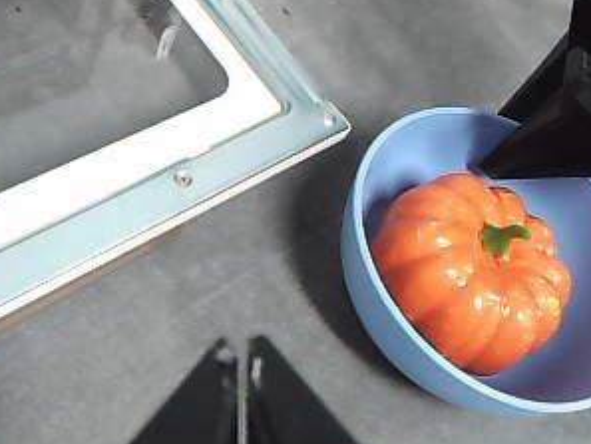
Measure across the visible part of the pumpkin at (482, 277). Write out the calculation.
Physical size ~ 8.0 cm
Endpoints: (406, 191), (541, 343)
Apparent size = sqrt((541 - 406)**2 + (343 - 191)**2) = 203 px
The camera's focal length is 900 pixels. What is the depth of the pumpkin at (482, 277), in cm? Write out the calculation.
Distance = focal length * physical size / apparent size = 900 * 8.0 / 203 = 35.5 cm
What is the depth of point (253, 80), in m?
0.398
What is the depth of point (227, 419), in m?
0.103
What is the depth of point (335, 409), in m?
0.368
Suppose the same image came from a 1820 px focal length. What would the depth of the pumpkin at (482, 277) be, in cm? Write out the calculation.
Distance = focal length * physical size / apparent size = 1820 * 8.0 / 203 = 71.7 cm
